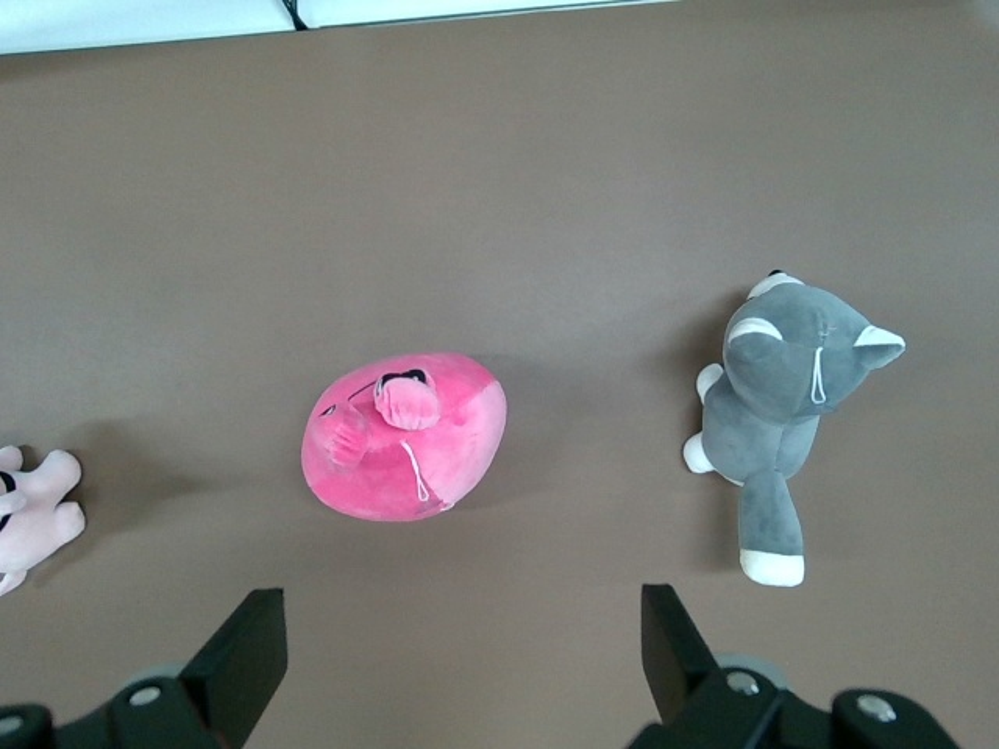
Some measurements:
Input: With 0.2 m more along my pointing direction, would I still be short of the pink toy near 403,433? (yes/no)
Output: yes
